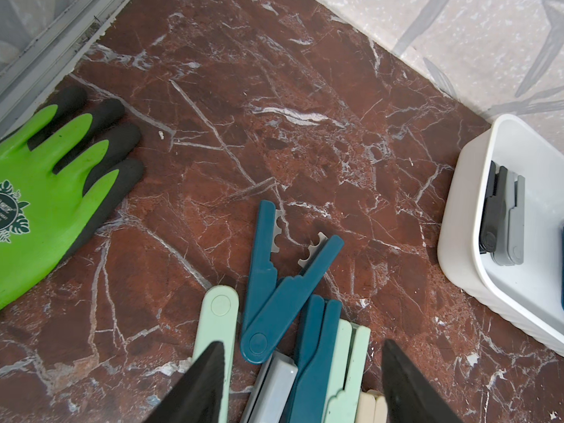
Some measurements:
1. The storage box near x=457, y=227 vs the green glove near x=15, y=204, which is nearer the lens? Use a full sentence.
Between the storage box near x=457, y=227 and the green glove near x=15, y=204, the one that comes first in depth is the green glove.
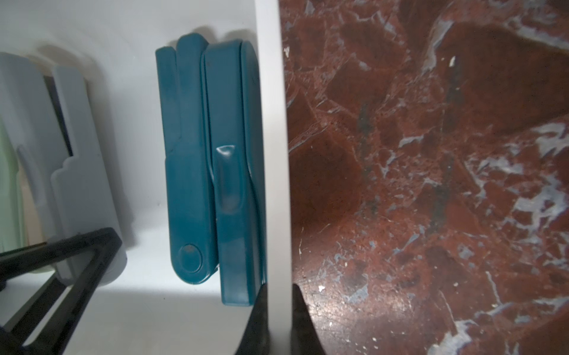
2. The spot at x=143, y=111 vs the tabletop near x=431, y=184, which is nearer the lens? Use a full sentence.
Between the spot at x=143, y=111 and the tabletop near x=431, y=184, the one that comes first in depth is the tabletop near x=431, y=184.
